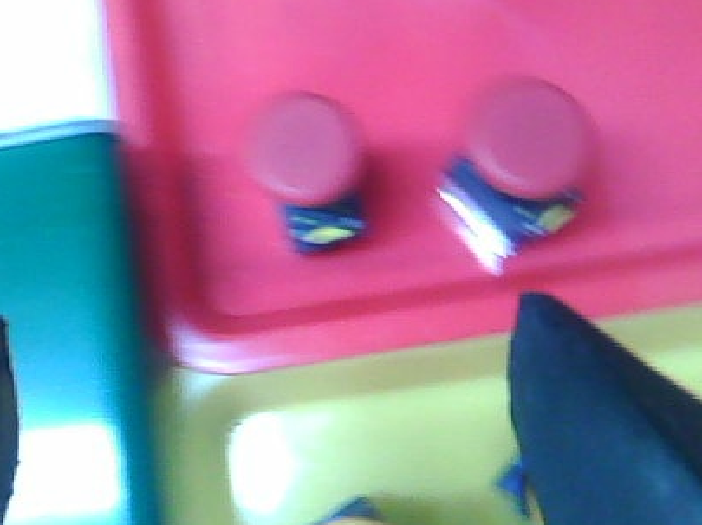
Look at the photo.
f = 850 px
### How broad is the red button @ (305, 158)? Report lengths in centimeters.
3.7 cm

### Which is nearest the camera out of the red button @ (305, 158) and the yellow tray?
the red button

